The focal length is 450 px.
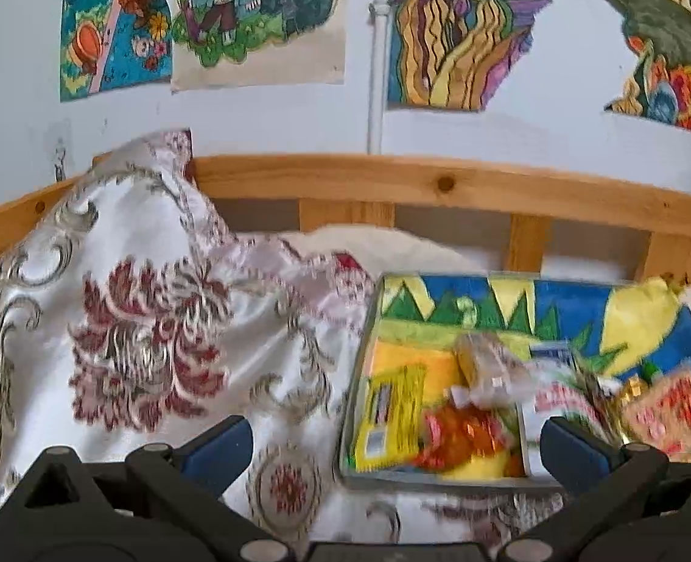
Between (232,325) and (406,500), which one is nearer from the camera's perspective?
(406,500)

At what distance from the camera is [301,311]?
453mm

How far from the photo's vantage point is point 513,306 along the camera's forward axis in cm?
47.8

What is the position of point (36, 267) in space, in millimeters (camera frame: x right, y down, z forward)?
(-269, -17, 324)

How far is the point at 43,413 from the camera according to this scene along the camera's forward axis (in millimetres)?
278

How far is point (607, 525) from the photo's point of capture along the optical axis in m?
0.058

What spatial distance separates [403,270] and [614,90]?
1.237 feet

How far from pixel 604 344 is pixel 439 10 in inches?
17.77

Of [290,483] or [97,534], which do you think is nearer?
[97,534]

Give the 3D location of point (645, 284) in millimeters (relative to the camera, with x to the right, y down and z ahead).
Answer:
(345, -1, 441)

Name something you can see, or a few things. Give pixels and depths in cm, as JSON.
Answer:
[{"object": "colourful tray", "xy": [358, 376], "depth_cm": 40.3}, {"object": "patterned bedspread", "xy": [120, 327], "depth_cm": 36.8}]

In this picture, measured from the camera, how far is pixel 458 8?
1.602ft

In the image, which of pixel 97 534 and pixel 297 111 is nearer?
pixel 97 534

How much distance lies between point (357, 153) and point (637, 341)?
0.393 meters

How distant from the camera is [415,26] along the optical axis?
507 mm

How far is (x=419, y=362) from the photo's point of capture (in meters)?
0.438

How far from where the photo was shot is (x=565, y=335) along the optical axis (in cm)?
44.4

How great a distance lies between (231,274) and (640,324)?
1.476ft
